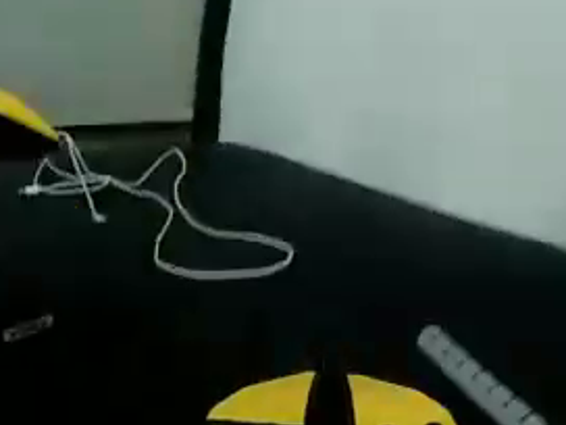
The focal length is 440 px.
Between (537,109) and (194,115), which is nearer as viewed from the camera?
(537,109)

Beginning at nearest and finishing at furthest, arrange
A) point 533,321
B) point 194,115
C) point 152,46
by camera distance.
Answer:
point 533,321, point 152,46, point 194,115

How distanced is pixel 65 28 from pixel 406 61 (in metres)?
0.70

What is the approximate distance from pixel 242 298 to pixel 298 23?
652 millimetres

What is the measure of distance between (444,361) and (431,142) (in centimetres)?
44.9

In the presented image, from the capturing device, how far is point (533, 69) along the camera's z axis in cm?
50.8

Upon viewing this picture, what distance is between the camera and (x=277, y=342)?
0.30 meters

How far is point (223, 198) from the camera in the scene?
24.02 inches

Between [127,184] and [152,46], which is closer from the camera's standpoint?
[127,184]

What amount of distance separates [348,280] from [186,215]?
22.9 centimetres

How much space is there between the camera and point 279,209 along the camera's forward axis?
59.1 cm

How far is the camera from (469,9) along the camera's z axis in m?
0.56

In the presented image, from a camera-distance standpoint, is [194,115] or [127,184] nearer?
[127,184]

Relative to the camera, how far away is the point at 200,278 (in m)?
0.39

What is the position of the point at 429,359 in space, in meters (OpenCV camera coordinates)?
(0.101, 0.106, 0.287)

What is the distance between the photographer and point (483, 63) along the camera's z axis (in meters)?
0.56

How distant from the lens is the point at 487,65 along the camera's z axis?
559mm

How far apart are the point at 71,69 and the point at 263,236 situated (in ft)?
2.15

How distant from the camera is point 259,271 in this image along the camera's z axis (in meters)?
0.41

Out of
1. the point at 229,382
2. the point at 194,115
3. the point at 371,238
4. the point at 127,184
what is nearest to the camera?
the point at 229,382

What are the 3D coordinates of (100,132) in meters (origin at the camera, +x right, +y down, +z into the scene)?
(-0.422, -0.175, 0.940)

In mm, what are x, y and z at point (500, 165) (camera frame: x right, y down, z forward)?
(311, -64, 575)

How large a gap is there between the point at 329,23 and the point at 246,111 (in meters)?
0.31
